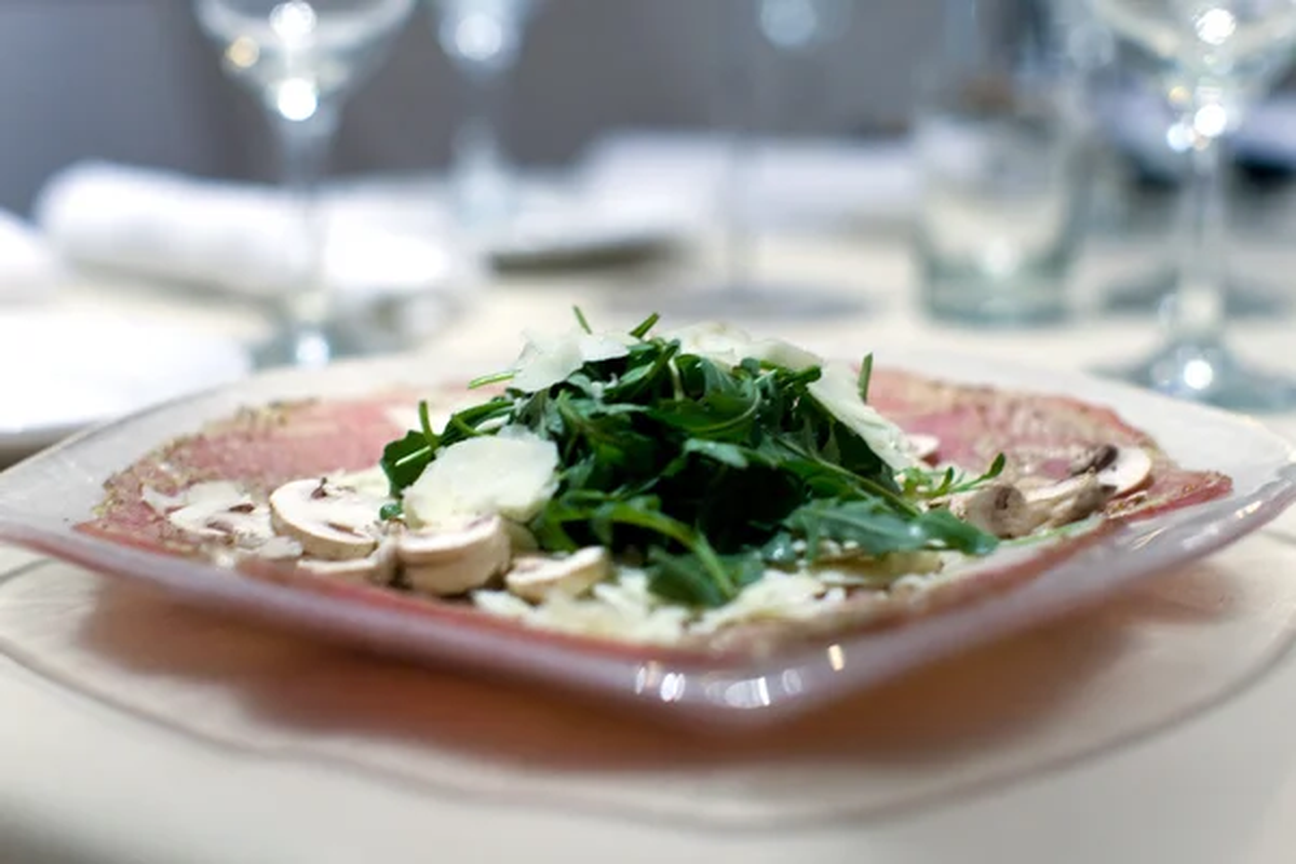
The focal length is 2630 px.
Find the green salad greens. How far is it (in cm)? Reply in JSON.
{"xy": [703, 467], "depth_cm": 54.4}
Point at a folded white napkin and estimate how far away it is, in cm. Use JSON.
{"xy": [230, 232], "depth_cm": 103.2}
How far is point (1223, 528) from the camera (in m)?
0.51
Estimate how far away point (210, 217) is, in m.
1.04
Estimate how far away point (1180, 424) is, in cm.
61.4
